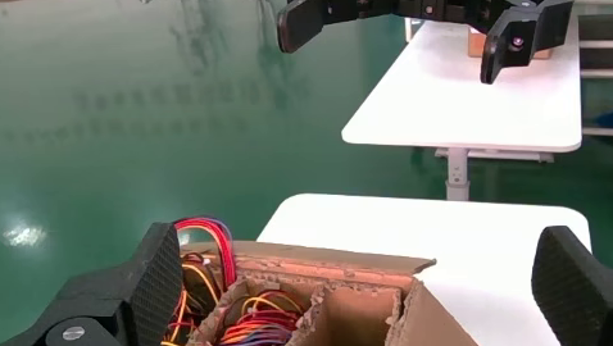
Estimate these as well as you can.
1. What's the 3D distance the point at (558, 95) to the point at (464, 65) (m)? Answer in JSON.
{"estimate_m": 0.383}
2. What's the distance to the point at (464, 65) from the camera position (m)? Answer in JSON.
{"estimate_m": 1.874}
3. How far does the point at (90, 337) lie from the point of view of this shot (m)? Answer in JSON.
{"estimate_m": 0.105}
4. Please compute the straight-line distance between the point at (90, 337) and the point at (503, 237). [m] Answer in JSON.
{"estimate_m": 0.967}
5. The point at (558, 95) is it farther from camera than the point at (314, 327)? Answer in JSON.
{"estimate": true}
